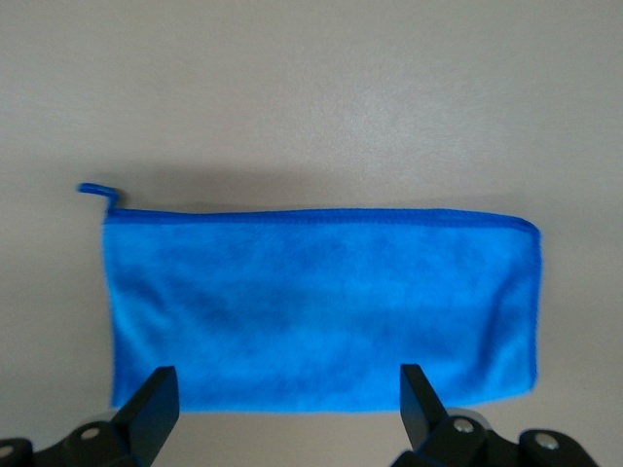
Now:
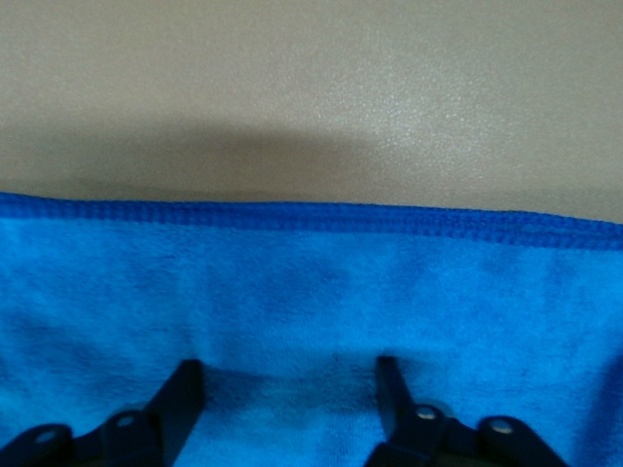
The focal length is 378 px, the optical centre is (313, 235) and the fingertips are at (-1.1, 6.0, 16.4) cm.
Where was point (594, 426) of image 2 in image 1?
[489, 327]
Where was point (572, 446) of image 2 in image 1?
[478, 339]
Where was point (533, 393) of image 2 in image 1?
[455, 310]
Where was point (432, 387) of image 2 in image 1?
[398, 308]
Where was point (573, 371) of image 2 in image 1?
[476, 296]
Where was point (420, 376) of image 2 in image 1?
[390, 303]
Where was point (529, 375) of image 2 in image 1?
[451, 299]
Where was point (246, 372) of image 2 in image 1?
[293, 306]
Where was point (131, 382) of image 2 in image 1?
[228, 312]
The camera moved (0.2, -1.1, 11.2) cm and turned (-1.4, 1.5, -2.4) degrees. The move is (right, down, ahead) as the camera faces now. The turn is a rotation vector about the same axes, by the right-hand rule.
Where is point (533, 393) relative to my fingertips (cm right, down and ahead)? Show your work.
Same point in image 1: (455, 310)
Lens distortion: small
Corrected for the turn = (455, 310) rotated by (1.4, -1.5, 2.4) degrees = (440, 305)
Disparity in x = 440 - 533 = -93 px
Pixels from centre = 440 - 313 = 127 px
Depth = (focal length * move right - pixels from centre * move ahead) / disparity = (378 * 0.2 - 127 * 11.2) / (-93) = (75.6 - 1422.4) / (-93) = -1346.8 / (-93) = 14.5 cm
Right of the camera = (x - centre x) * depth / focal length = (533 - 313) * 14.5 / 378 = 8.4 cm
Down from the camera = (y - centre y) * depth / focal length = (393 - 235) * 14.5 / 378 = 6.1 cm
Offset = (right, down, depth) - fingertips = (8.4, 6.1, 14.5) - (-1.1, 6.0, 16.4) = (9.5, 0.1, -1.9) cm
Would the fingertips close on that exact spot? no
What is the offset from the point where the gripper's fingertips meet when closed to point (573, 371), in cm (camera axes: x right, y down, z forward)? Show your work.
Same point in image 1: (476, 296)
Lens distortion: small
Corrected for the turn = (476, 296) rotated by (1.4, -1.5, 2.4) degrees = (461, 292)
Disparity in x = 461 - 573 = -112 px
Pixels from centre = 461 - 313 = 148 px
Depth = (focal length * move right - pixels from centre * move ahead) / disparity = (378 * 0.2 - 148 * 11.2) / (-112) = (75.6 - 1657.6) / (-112) = -1582 / (-112) = 14.1 cm
Right of the camera: about 9.8 cm
Down from the camera: about 5.2 cm
Offset = (right, down, depth) - fingertips = (9.8, 5.2, 14.1) - (-1.1, 6.0, 16.4) = (10.9, -0.8, -2.3) cm
Would the fingertips close on that exact spot? no
